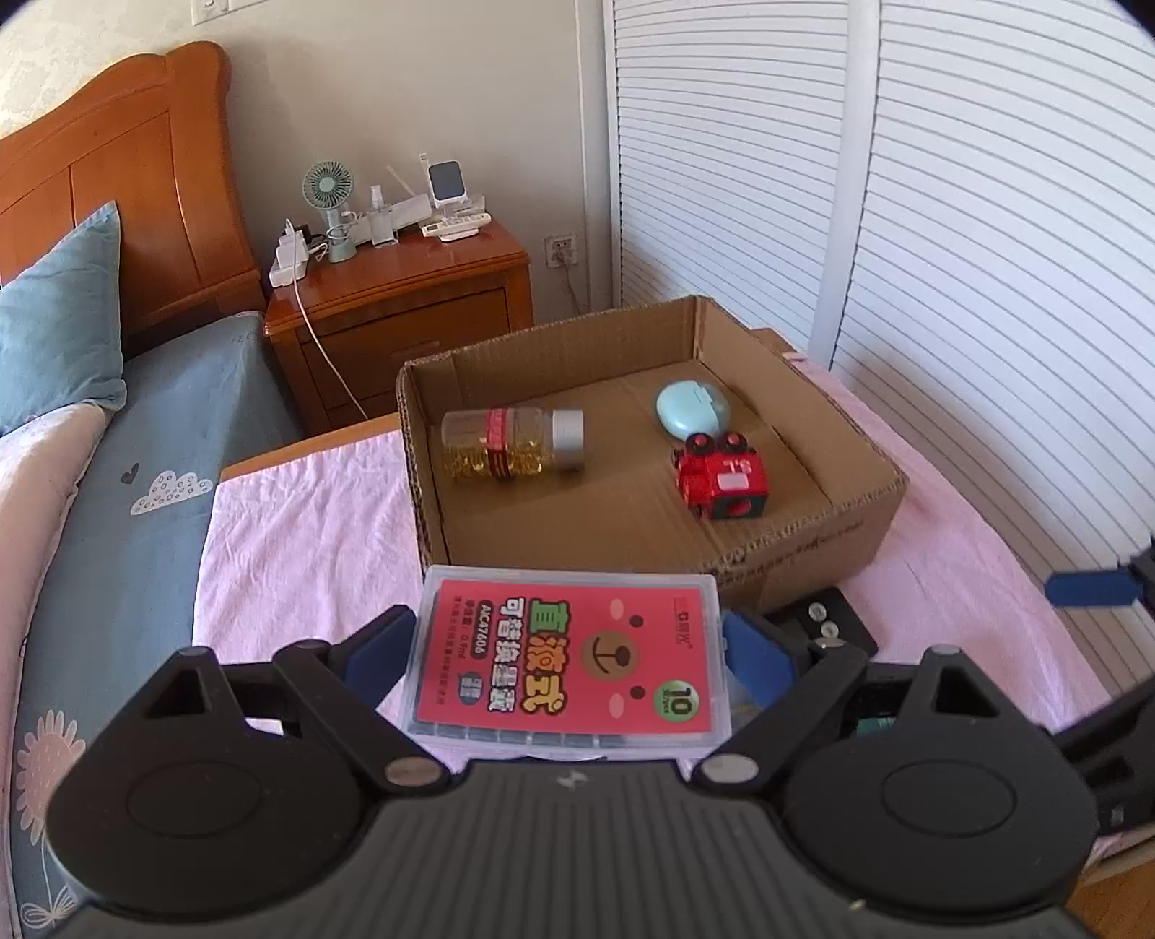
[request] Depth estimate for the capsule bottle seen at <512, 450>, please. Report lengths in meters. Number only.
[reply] 0.332
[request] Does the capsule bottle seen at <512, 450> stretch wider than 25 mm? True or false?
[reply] True
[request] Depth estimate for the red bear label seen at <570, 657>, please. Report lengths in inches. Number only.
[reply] 5.3
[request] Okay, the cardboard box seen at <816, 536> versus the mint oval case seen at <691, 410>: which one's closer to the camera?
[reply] cardboard box
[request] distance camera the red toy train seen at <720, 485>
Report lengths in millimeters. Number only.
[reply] 301
